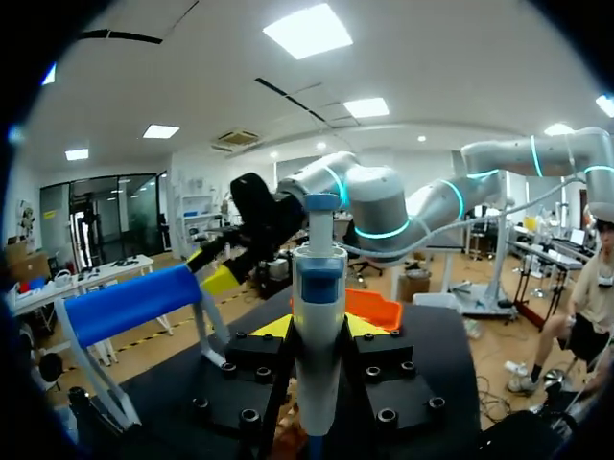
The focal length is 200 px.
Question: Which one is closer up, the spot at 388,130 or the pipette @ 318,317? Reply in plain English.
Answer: Between the pipette @ 318,317 and the spot at 388,130, the nearer to the camera turns out to be the pipette @ 318,317.

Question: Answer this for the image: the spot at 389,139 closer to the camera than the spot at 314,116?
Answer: no

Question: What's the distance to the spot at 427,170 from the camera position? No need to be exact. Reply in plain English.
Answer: Looking through the camera, the spot at 427,170 is about 4.4 m away.

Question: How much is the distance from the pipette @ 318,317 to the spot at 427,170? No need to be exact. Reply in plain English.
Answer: The pipette @ 318,317 and the spot at 427,170 are 5.4 m apart.

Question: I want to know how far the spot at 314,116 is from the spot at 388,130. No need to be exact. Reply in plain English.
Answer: The distance of the spot at 314,116 from the spot at 388,130 is about 1.5 m.

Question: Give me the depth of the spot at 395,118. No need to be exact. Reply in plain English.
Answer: From the lens, the spot at 395,118 is about 2.9 m away.

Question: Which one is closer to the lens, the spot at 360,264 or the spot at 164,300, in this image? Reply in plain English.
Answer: In the depth comparison of the spot at 360,264 and the spot at 164,300, the closer one is the spot at 164,300.

